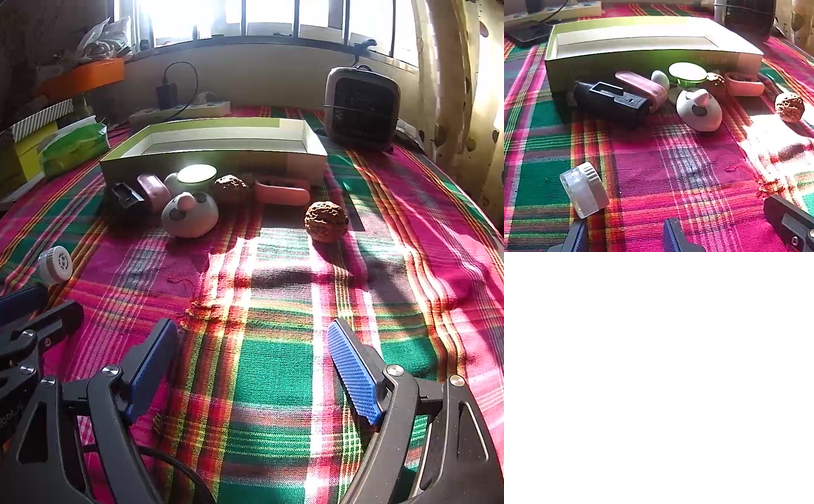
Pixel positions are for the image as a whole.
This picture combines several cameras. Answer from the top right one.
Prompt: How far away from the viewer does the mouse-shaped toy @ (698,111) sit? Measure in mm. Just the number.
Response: 183

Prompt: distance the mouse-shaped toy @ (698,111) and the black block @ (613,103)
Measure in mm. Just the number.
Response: 65

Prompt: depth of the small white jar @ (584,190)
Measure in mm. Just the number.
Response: 110

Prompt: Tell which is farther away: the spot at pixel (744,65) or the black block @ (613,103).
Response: spot at pixel (744,65)

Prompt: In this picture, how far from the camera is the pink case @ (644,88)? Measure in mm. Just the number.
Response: 193

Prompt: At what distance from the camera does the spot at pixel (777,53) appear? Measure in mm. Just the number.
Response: 396

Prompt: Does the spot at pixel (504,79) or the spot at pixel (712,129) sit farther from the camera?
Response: spot at pixel (504,79)

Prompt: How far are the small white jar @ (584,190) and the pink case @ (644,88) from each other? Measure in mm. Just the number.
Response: 107

